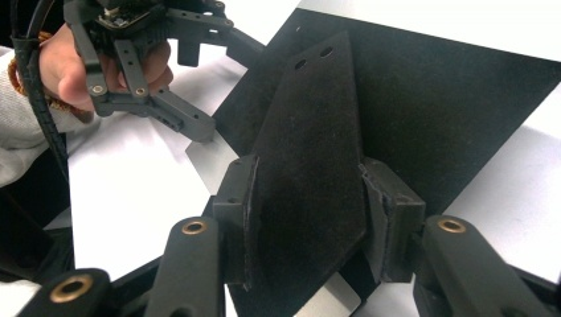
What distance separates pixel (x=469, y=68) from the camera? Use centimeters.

9.8 centimeters

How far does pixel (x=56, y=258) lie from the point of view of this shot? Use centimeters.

32.3 centimeters

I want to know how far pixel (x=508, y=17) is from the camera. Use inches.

6.7 inches

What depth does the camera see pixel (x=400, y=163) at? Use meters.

0.098 meters

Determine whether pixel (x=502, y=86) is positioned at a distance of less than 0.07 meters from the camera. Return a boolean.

False

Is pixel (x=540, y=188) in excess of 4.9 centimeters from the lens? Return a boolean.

True

